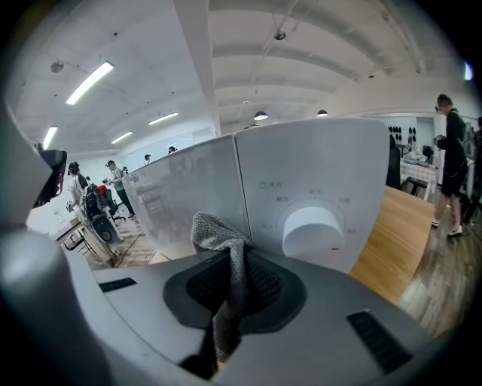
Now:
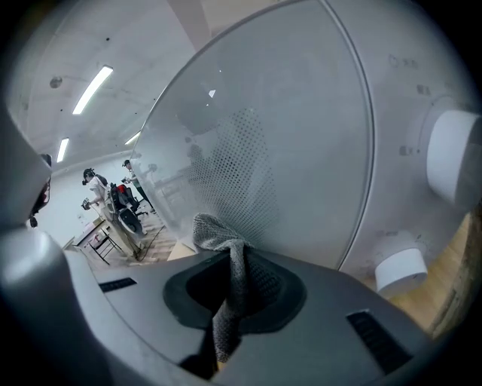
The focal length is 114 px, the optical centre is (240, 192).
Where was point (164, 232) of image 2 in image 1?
[141, 240]
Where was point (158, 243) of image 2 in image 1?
[134, 251]
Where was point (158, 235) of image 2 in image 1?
[135, 243]
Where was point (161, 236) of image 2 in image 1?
[138, 244]
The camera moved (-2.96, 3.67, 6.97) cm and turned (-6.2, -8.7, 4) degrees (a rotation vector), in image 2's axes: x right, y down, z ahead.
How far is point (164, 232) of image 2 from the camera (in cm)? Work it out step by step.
In image 1: (141, 240)
Lens distortion: too large to triangulate
Depth by eye ≈ 186.0 cm
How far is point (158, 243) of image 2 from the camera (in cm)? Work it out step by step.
In image 1: (134, 251)
Lens distortion: too large to triangulate
Depth by eye ≈ 160.0 cm
